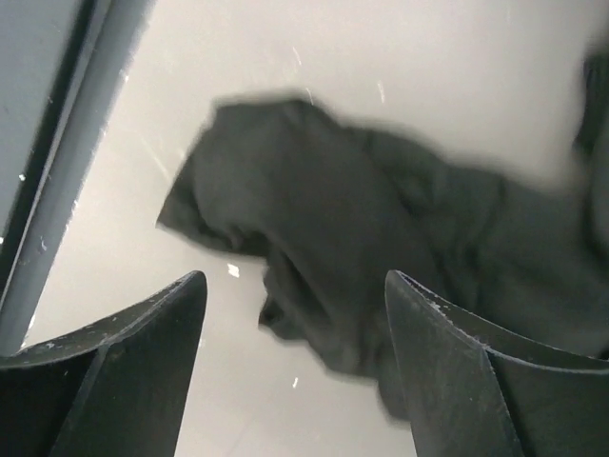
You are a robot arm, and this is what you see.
How far must the end effector move forward until its tips are level with the crumpled shirt at column 380, row 248? Use mm.

44mm

Would you say the crumpled shirt at column 380, row 248 is left or right of the gripper?

right

